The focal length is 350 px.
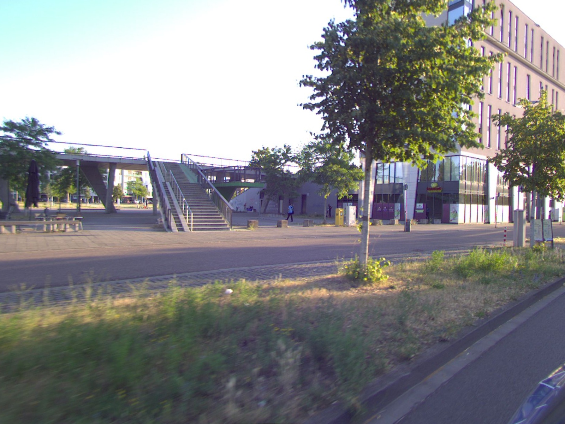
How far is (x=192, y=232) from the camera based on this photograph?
677 inches

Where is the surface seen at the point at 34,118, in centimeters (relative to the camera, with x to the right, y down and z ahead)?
(-2053, -745, 2814)

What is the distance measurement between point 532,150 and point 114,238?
15327 mm

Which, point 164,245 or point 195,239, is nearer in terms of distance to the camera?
point 164,245

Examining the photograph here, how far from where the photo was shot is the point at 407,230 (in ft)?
76.3

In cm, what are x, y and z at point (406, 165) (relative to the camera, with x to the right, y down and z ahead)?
(1486, -539, 4265)

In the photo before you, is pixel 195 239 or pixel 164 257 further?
pixel 195 239

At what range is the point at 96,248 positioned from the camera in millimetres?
11367

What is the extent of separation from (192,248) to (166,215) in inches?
330

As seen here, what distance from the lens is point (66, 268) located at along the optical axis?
328 inches

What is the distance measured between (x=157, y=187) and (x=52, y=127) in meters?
12.3

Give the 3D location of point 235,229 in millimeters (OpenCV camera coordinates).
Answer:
(-2611, 936, 19301)

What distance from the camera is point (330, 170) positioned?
27.2m

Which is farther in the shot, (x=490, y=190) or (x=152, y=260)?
(x=490, y=190)

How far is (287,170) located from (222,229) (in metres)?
27.6

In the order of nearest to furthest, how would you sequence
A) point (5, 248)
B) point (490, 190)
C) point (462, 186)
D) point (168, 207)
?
point (5, 248) < point (168, 207) < point (462, 186) < point (490, 190)

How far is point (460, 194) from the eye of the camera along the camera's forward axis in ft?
119

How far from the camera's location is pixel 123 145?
3861cm

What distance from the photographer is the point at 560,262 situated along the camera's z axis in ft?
30.4

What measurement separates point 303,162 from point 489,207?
23.4 meters

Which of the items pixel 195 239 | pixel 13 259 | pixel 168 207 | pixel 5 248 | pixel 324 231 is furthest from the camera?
pixel 324 231

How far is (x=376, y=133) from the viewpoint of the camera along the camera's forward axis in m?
6.68

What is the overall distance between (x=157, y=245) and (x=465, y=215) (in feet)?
109
